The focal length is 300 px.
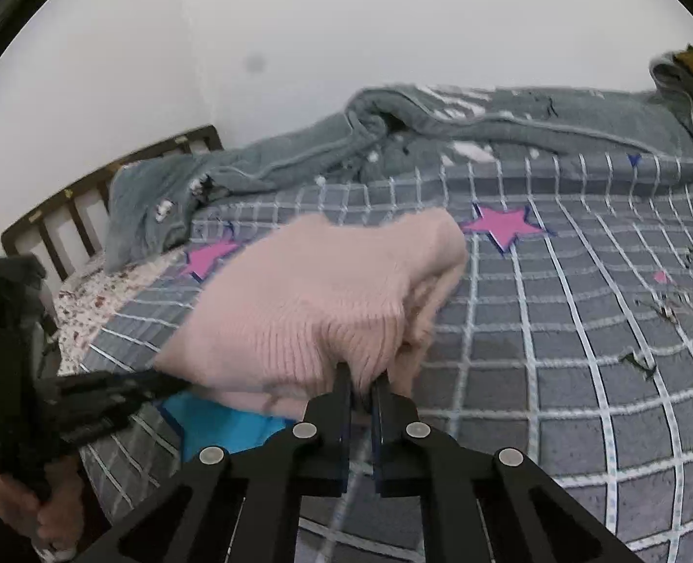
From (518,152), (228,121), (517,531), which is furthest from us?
(228,121)

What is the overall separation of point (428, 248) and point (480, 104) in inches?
18.03

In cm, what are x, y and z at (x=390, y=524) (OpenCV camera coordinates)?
(1.8, 10.7, 10.0)

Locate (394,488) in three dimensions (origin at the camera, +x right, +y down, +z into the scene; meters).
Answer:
(0.012, 0.053, 0.063)

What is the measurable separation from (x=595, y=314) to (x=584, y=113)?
395 millimetres

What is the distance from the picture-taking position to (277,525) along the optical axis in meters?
0.043

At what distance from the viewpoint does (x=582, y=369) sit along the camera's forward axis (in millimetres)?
129

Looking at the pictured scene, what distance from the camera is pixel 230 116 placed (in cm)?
103.2

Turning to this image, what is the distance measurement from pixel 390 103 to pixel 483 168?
0.198 m

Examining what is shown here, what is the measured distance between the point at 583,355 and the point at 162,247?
843mm

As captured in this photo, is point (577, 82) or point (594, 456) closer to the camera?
point (594, 456)

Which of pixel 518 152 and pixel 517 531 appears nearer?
pixel 517 531

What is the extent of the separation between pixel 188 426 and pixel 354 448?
0.418ft

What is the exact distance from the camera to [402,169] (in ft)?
1.463

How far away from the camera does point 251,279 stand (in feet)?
0.624

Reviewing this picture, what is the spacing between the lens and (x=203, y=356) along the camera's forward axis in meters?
0.157

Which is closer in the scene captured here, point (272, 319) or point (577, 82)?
point (272, 319)

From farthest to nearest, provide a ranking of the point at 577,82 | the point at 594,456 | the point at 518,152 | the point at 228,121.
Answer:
the point at 228,121
the point at 577,82
the point at 518,152
the point at 594,456

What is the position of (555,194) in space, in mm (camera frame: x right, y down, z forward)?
(289, -126, 333)

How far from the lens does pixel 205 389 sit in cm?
18.2

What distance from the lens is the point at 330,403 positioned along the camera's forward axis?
9.3 centimetres

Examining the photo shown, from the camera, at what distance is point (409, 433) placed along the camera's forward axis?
74 mm

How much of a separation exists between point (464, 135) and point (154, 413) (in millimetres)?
534
